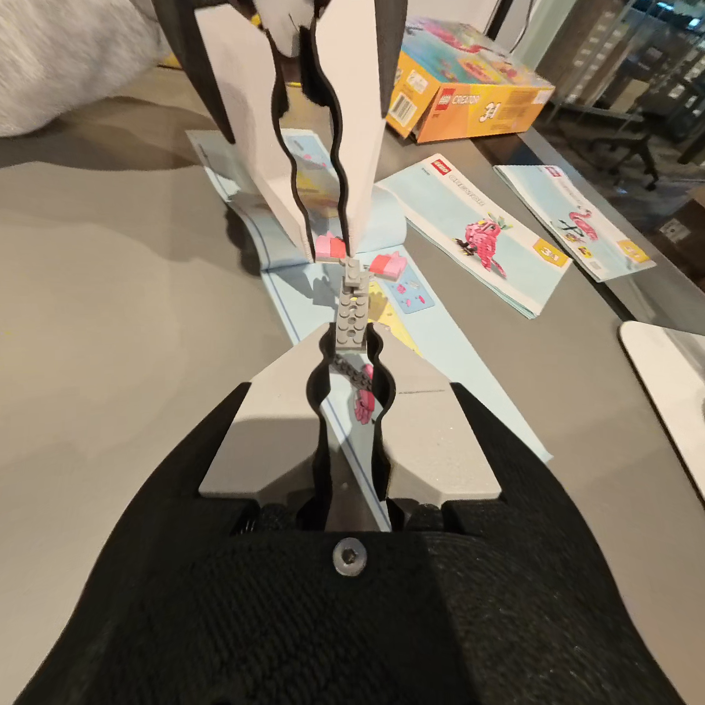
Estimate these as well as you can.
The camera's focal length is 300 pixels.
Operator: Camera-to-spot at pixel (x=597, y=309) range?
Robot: 291 mm
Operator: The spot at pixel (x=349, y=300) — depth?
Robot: 156 mm
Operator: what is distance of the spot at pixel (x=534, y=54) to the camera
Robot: 2591 mm
